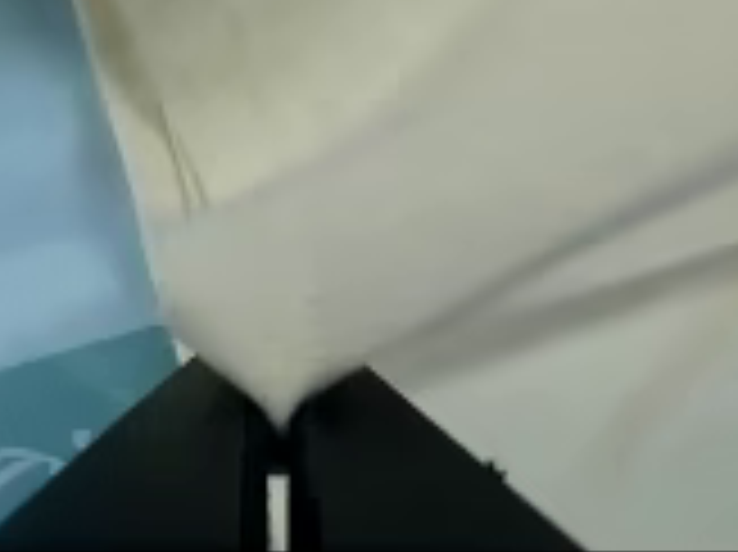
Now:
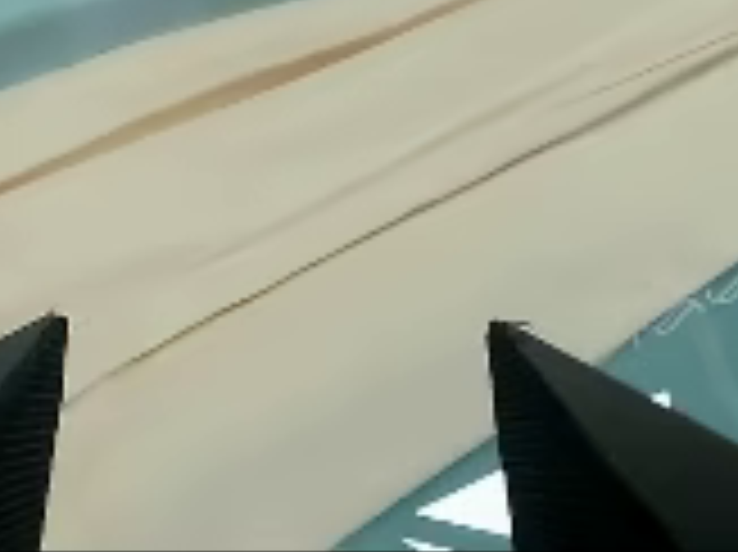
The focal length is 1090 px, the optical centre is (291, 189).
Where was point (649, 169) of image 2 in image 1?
out of view
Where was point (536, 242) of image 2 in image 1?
out of view
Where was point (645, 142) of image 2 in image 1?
out of view
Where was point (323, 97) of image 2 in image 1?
out of view
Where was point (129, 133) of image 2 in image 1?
out of view
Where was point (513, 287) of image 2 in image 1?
out of view
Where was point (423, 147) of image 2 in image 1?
out of view
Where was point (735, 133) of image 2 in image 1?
out of view
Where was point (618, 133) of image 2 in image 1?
out of view
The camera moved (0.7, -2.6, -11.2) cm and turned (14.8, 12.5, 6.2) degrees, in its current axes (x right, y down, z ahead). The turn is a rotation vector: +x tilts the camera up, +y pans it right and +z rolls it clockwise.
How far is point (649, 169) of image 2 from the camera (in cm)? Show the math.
Same point in image 1: out of view, so can't triangulate
Depth: about 38.1 cm
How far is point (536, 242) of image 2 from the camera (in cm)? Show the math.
Same point in image 1: out of view, so can't triangulate
Depth: about 35.7 cm
